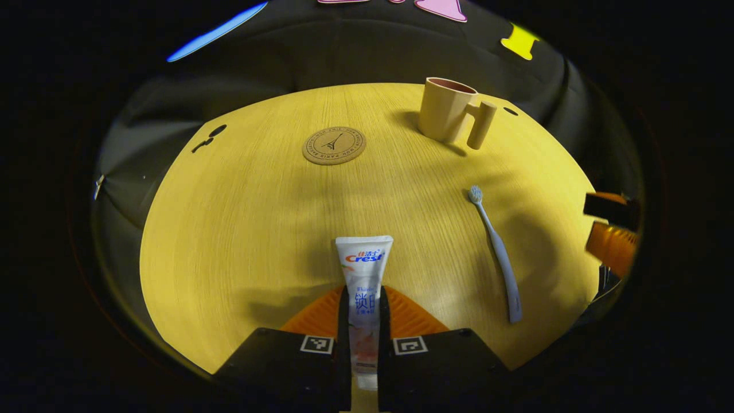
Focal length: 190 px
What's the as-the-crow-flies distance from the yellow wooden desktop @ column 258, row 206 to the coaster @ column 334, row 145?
Approx. 5.2 inches

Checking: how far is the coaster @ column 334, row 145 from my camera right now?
Approx. 9.1 inches

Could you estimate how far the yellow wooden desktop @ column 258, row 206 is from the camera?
Approx. 7.3 inches

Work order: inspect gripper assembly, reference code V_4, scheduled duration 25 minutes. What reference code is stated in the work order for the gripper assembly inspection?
The stated reference code is V_4.

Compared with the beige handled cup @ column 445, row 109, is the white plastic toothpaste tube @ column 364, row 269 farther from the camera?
No

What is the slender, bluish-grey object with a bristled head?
A toothbrush.

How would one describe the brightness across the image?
The central area is adequately lit, while the surrounding edges are very dark.

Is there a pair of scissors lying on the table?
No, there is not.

